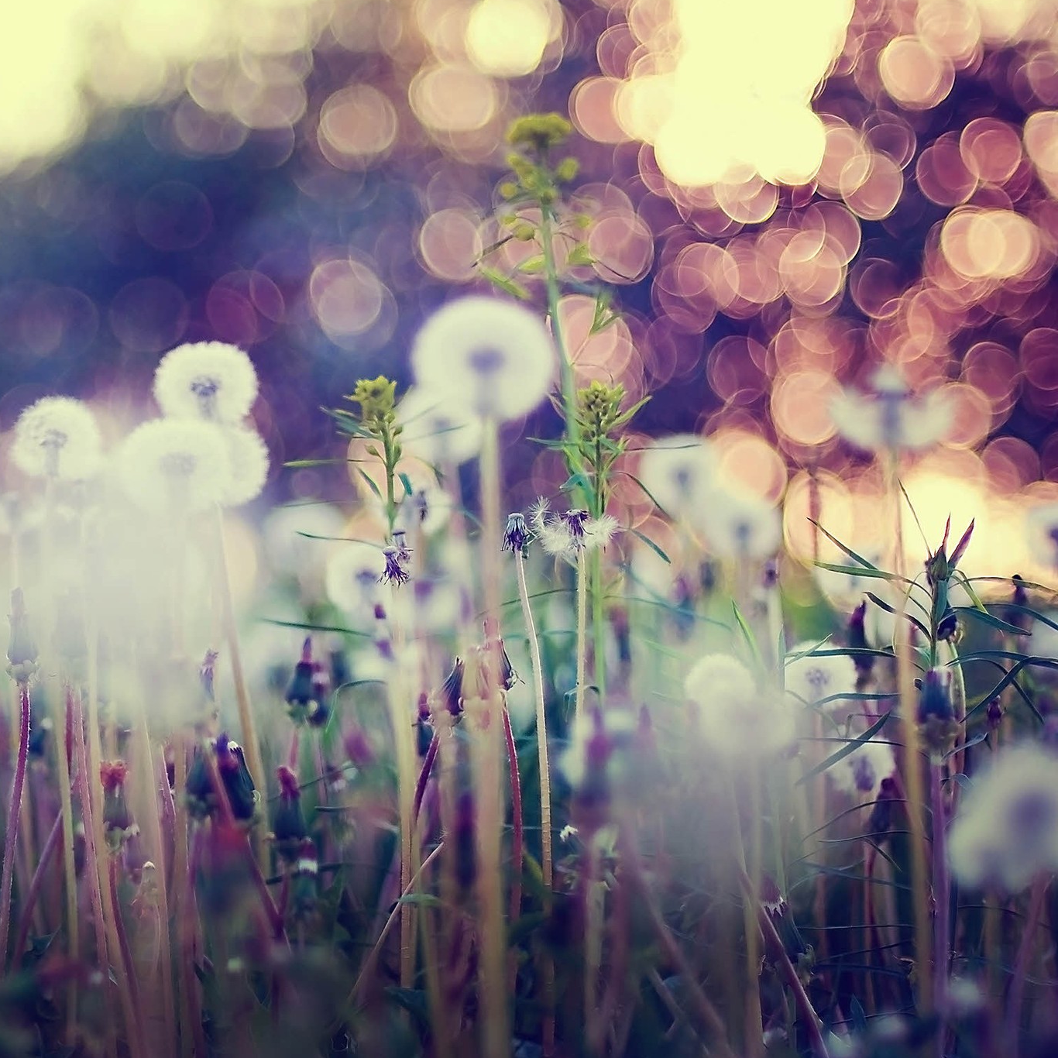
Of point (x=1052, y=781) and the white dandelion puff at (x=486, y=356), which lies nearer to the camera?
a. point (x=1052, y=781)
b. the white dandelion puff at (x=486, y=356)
a. point (x=1052, y=781)
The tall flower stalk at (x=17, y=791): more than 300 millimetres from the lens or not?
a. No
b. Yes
b. Yes
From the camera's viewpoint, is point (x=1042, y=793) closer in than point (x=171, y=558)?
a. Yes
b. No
a. Yes
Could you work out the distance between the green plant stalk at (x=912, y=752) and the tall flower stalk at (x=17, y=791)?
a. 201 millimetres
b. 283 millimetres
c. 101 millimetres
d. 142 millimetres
b. 283 millimetres
